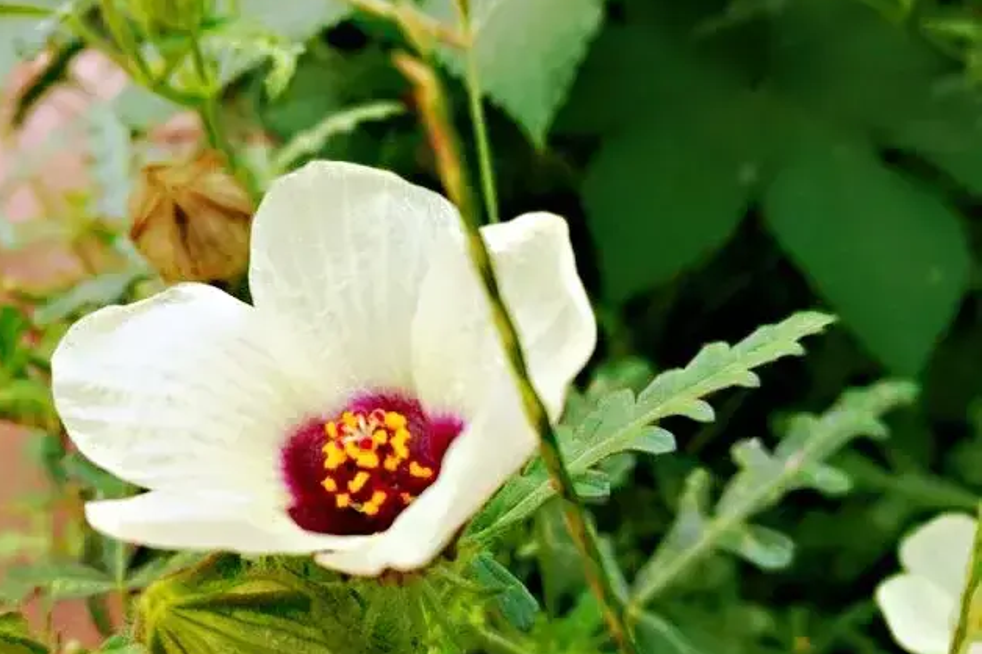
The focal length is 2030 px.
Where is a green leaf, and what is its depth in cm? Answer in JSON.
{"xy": [652, 406], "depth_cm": 20.4}
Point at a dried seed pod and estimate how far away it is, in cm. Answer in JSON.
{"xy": [193, 219], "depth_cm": 22.3}
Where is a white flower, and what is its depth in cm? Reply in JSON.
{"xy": [326, 377], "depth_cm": 20.5}
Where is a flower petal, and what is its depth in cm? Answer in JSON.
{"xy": [483, 380], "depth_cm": 19.1}
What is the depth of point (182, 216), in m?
0.224
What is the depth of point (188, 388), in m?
0.197
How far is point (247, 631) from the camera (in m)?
0.188
